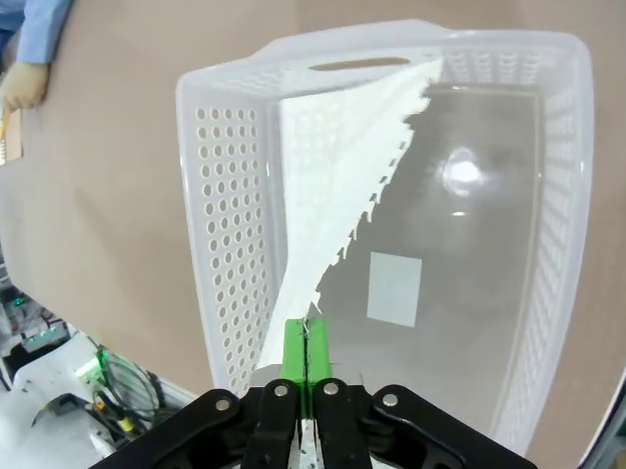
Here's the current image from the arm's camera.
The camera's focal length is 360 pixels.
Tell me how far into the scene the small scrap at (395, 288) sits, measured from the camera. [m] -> 0.242 m
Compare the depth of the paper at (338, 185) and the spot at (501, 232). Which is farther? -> the paper at (338, 185)
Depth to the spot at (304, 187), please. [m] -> 0.256 m
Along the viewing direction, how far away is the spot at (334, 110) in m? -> 0.232 m
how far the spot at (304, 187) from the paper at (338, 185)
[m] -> 0.026 m
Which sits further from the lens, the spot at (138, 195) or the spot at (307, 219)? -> the spot at (138, 195)
